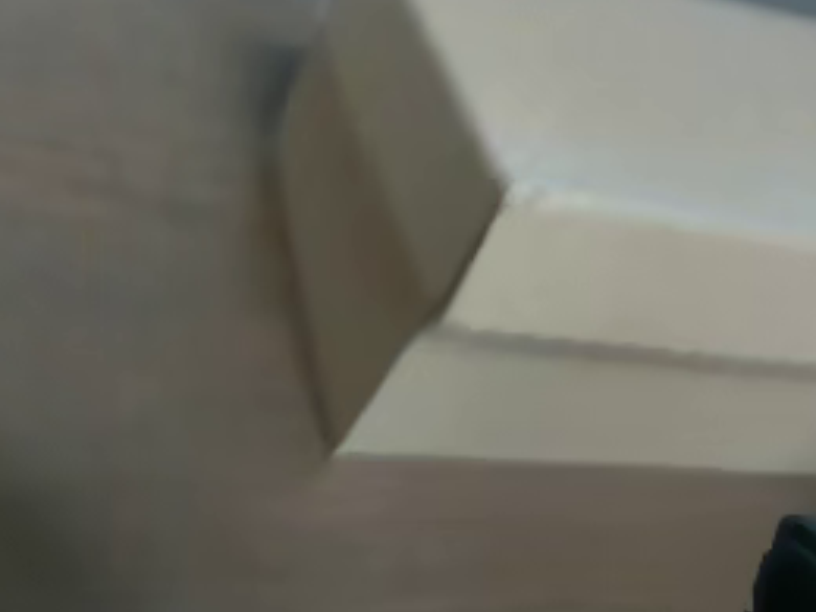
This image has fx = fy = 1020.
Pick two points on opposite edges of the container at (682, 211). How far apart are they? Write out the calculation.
Physical span: about 15.9 cm
Edges: (622, 465), (744, 3)
Span in the image = sqrt((744 - 622)^2 + (465 - 3)^2) = 478 px
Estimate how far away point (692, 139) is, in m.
0.260
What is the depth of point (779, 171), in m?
0.262
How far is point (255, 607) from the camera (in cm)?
24.8
